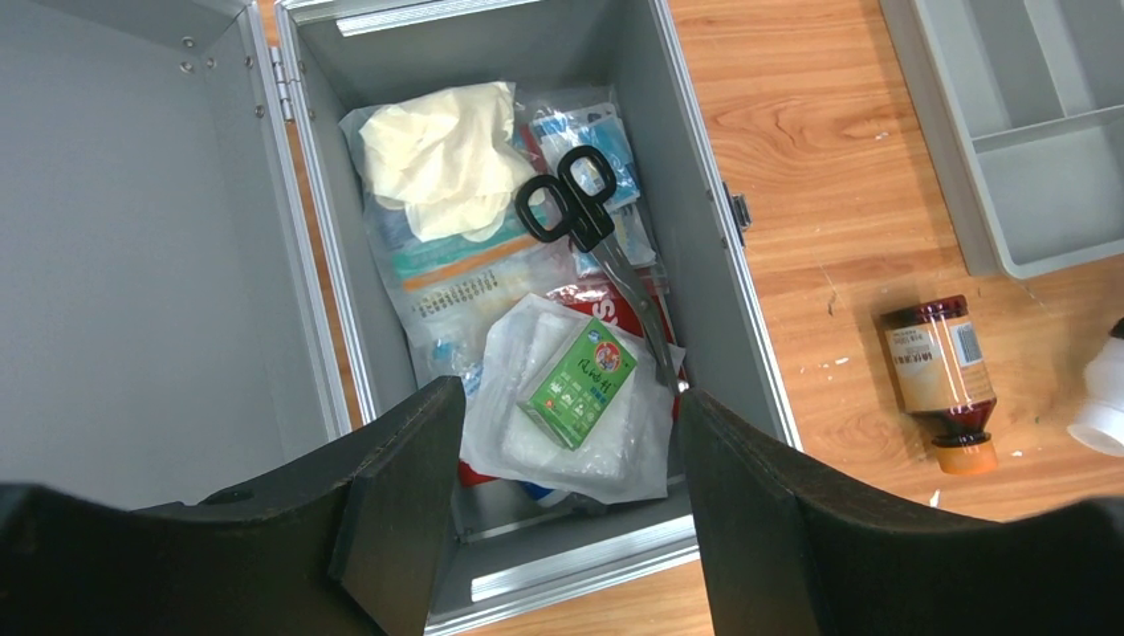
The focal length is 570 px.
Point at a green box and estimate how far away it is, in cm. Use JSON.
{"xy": [567, 396], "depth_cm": 26.5}
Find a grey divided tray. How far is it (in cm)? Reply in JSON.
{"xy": [1013, 62], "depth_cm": 38.4}
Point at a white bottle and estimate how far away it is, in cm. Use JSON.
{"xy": [1098, 427], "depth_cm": 31.6}
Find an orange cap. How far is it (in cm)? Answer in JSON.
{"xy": [965, 460], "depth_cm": 31.6}
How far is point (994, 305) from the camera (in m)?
0.364
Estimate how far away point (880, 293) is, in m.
0.358
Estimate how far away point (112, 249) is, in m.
0.197
